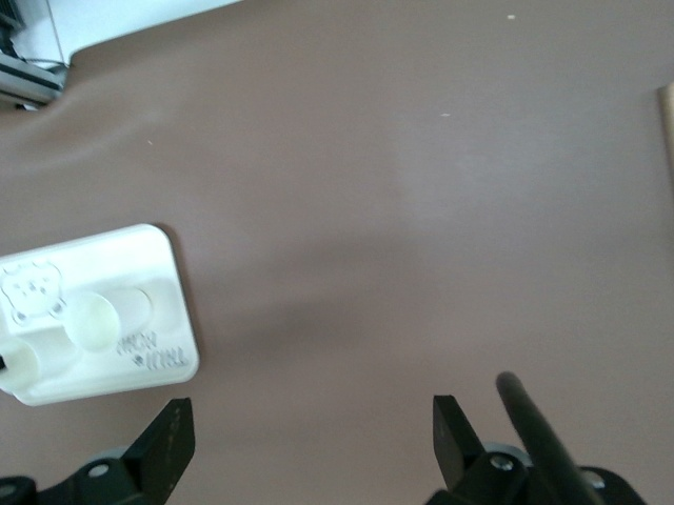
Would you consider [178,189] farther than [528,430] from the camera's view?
Yes

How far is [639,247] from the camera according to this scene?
46.4cm

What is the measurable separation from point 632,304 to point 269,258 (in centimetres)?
44.2

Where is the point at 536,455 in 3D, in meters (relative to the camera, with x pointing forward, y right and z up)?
(0.102, 0.050, -0.051)

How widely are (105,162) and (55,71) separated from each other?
137 millimetres

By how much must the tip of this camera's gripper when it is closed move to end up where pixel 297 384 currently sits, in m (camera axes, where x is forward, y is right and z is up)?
(0.382, -0.046, -0.115)

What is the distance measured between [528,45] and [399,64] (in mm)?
145

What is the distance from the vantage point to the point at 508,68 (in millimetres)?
465

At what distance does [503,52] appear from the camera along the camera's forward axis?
0.463 m

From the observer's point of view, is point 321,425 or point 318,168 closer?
point 318,168

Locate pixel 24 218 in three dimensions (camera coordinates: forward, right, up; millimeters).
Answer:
(581, -453, 52)

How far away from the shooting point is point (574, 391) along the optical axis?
0.492 metres

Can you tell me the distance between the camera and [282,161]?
516 mm

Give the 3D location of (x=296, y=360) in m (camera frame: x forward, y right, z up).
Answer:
(0.542, -0.057, -0.141)

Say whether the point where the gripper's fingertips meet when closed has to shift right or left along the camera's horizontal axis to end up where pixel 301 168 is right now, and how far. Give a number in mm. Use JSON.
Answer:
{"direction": "left", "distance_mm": 37}

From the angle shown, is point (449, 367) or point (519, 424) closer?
point (519, 424)

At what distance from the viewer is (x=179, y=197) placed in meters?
0.542

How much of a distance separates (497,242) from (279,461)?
41.3 centimetres

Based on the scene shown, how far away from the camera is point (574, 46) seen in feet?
1.482

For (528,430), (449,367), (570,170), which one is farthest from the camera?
(449,367)

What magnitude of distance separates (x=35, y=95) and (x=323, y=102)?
1.211 feet

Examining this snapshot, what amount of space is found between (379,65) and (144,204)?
356mm

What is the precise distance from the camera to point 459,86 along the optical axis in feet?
1.557

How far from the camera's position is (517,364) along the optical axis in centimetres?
49.9

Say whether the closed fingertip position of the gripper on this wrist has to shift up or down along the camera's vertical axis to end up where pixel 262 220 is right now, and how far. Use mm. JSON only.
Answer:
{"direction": "up", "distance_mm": 104}

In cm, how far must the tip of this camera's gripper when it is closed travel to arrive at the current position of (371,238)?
35.8

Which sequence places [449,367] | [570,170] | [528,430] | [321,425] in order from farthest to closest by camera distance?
[321,425] → [449,367] → [570,170] → [528,430]
